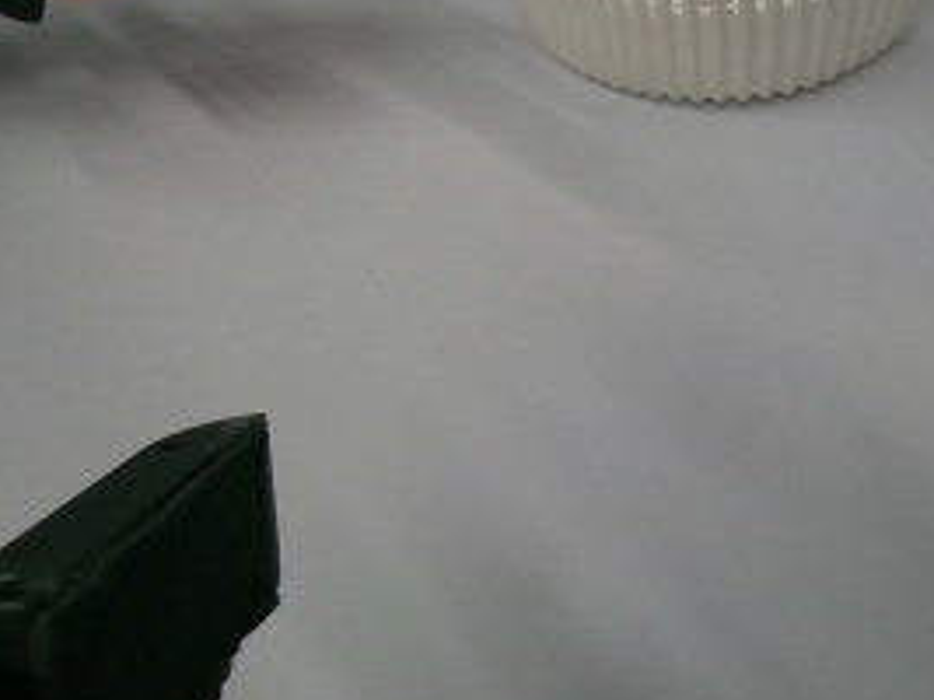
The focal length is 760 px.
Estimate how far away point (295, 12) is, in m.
0.336
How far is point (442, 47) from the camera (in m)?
0.293
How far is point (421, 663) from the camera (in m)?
0.148
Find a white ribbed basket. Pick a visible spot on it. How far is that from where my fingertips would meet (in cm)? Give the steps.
Where the fingertips would meet: at (629, 425), depth ≈ 11.2 cm
White ribbed basket: at (680, 29), depth ≈ 22.3 cm
Ahead = object depth - fingertip depth = 22.3 - 11.2 = 11.1 cm
Right of the fingertips ≈ 2.4 cm
Down from the fingertips ≈ -11.0 cm
Total distance = √(ahead² + right² + down²) = √(11.1² + 2.4² + (-11.0)²) = 15.8 cm
